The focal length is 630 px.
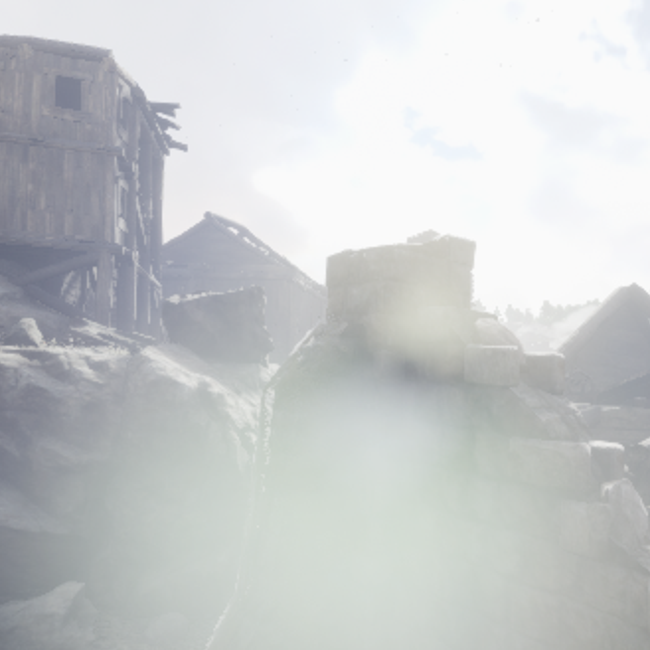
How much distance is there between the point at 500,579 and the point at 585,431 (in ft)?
5.00

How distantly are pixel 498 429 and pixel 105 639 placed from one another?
26.8 feet

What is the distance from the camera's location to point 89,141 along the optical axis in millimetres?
20071

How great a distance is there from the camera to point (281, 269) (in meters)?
35.6

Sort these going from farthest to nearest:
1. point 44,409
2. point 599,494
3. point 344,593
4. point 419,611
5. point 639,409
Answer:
point 44,409 > point 639,409 > point 344,593 > point 419,611 > point 599,494

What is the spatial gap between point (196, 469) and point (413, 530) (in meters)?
6.88

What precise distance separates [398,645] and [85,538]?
7.76m

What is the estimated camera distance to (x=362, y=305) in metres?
7.09

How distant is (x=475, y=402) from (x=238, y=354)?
11.1 metres

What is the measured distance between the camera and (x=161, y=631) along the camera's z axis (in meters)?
10.6

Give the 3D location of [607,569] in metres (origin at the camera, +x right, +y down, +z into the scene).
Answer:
(2.15, 1.87, 4.44)

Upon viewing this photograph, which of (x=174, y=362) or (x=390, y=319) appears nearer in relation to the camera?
(x=390, y=319)

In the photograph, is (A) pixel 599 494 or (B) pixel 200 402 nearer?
(A) pixel 599 494

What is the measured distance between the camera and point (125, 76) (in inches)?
837

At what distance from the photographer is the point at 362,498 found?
660 cm

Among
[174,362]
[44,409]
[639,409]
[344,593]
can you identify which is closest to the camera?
[344,593]

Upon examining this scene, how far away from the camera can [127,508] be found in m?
12.0

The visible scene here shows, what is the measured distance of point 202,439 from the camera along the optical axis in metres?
12.1

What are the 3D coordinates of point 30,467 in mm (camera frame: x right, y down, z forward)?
(-5163, 2609, 11985)

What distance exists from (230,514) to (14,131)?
13.7 m

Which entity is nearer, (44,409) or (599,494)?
(599,494)

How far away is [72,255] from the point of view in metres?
21.6

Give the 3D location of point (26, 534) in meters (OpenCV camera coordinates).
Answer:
(-5.05, 3.67, 11.49)
